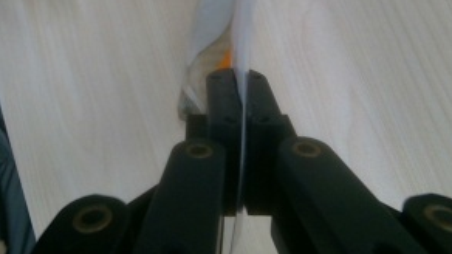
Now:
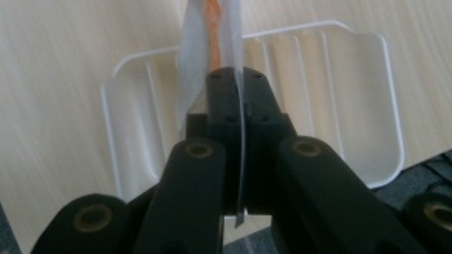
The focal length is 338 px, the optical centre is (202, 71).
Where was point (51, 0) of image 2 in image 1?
hidden
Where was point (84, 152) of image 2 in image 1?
out of view
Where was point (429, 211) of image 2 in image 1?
on the gripper
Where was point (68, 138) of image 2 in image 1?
out of view
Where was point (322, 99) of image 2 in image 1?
out of view
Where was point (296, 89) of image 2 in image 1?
out of view
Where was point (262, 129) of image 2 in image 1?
on the gripper
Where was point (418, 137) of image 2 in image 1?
out of view
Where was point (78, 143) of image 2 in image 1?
out of view
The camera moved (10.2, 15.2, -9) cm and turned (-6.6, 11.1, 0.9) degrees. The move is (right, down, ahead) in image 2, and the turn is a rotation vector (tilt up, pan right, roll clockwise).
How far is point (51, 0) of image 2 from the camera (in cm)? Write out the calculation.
In image 1: hidden, so can't triangulate
Depth ≈ 33.4 cm
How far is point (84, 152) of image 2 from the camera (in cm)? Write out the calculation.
In image 1: out of view, so can't triangulate
Depth ≈ 33.9 cm
